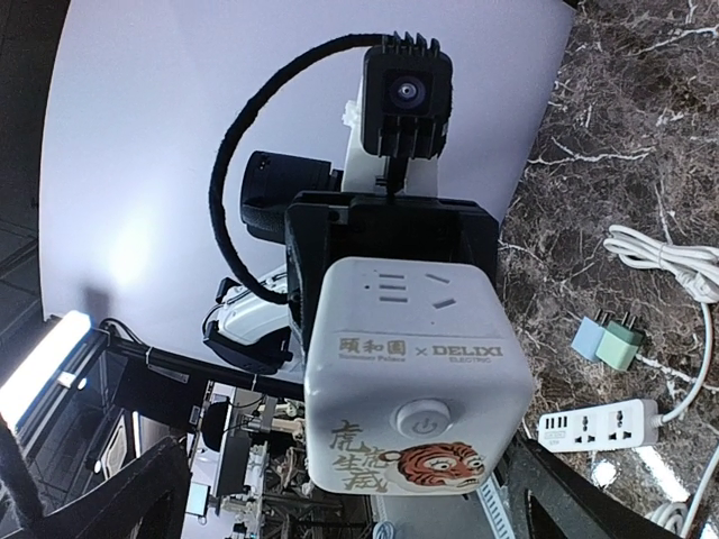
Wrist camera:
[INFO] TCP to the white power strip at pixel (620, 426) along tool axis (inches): 6
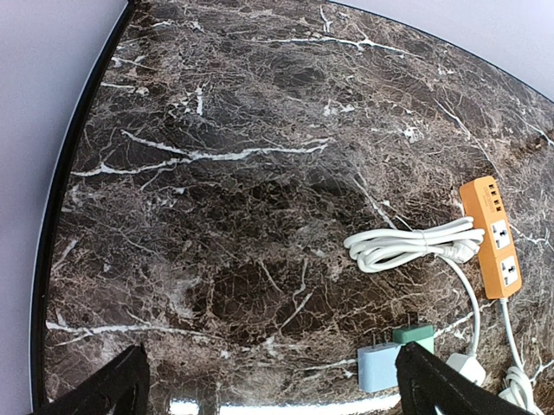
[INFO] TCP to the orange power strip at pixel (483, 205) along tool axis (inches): 9
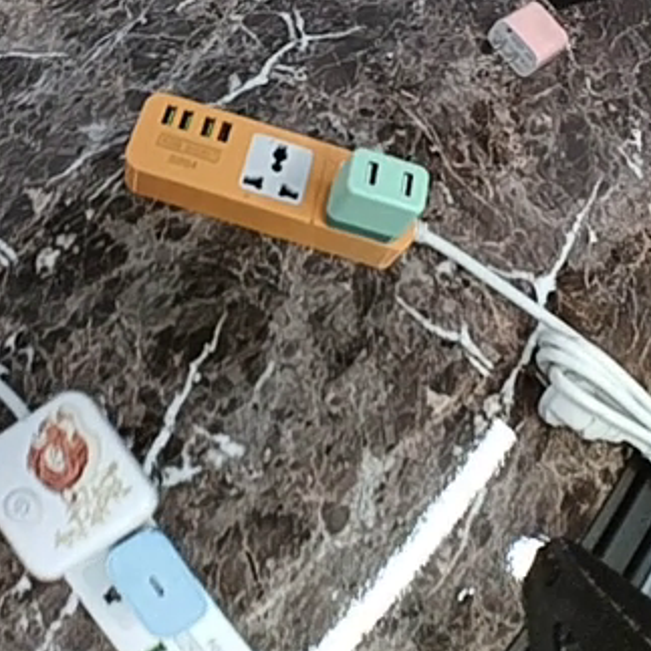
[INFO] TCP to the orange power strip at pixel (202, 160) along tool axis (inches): 11
